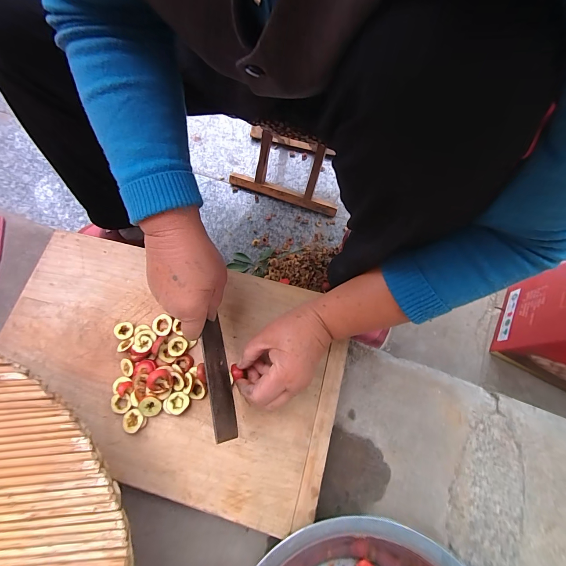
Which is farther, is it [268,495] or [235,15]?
[268,495]

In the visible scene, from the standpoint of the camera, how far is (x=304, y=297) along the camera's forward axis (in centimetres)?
40.7

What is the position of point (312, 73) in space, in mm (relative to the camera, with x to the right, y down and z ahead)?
(22, -160, 222)

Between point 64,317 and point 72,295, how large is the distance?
32 millimetres

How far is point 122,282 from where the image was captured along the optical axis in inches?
16.48

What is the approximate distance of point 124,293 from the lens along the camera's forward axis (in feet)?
1.36

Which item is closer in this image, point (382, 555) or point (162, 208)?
point (162, 208)

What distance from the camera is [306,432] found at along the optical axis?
1.199ft

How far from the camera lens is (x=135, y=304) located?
1.345ft

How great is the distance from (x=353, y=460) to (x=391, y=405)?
8.4 centimetres

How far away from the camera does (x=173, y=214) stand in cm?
28.2

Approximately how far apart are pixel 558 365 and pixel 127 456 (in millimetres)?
609

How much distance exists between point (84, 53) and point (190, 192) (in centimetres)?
14.4

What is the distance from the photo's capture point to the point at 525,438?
39.3 cm

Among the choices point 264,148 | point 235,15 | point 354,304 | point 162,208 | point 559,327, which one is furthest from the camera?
point 264,148

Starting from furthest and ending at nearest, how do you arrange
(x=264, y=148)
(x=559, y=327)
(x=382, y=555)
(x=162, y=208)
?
(x=264, y=148) → (x=559, y=327) → (x=382, y=555) → (x=162, y=208)

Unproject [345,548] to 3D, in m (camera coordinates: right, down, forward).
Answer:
(0.072, 0.309, 0.357)

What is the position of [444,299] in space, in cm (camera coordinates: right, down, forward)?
(15.5, 1.5, 29.1)

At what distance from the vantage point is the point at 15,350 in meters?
0.39

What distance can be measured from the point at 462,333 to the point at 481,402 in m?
0.18

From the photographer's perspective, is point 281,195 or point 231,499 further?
point 281,195

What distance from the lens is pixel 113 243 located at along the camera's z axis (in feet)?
1.43

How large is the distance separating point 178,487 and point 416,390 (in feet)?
1.05
